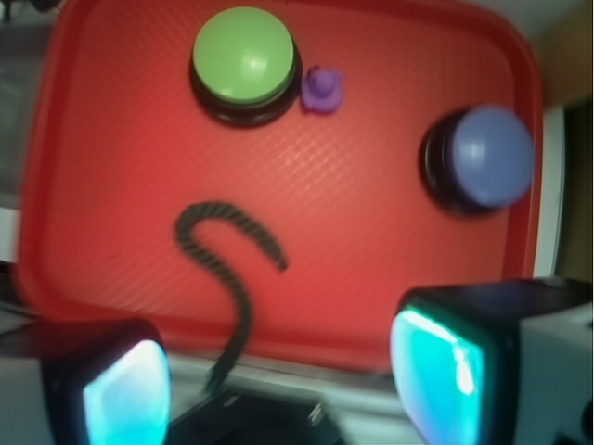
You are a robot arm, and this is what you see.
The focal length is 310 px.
Query: how far away is point (x=67, y=238) from the camera in this shot
(A) 22.8 cm (B) 32.4 cm
Result: A
Query: how far away is point (x=238, y=412) from the camera in this shot
(A) 31.7 cm (B) 19.7 cm
Result: B
Query: how far away is point (x=208, y=232) from the camera in this shot
(A) 14.4 cm (B) 23.3 cm
Result: B
Query: how far away is point (x=40, y=239) from the camera in this shot
(A) 37.3 cm (B) 22.5 cm
Result: B
Query: how far away is point (x=321, y=166) from the camera in this shot
(A) 36.3 cm (B) 23.8 cm (C) 84.3 cm (D) 55.3 cm
Result: B
Query: how far away is point (x=327, y=193) from the camera in this shot
(A) 47.8 cm (B) 23.8 cm (C) 67.8 cm (D) 33.8 cm
Result: B
Query: In this photo, does point (x=386, y=145) lie less than 50 cm from the point the shot was taken from?
(A) No (B) Yes
Result: B
